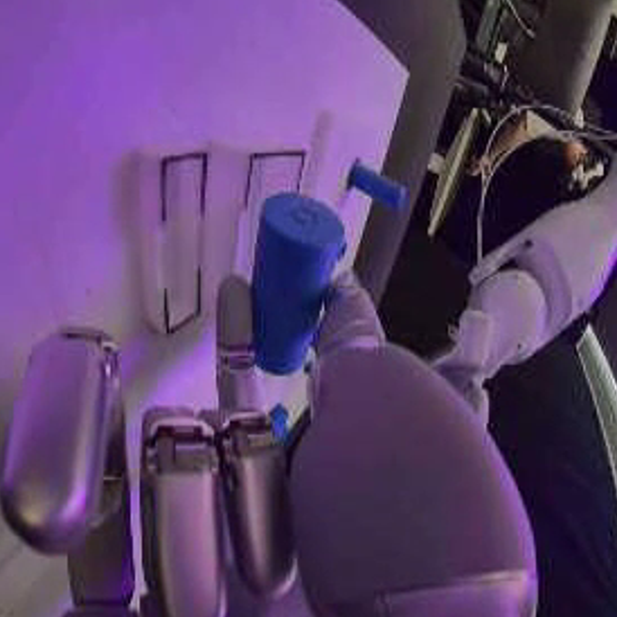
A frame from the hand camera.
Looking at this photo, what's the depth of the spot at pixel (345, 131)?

It's 8.0 in away.

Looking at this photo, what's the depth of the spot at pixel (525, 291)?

It's 11.6 in away.

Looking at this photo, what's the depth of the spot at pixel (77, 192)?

It's 2.9 in away.

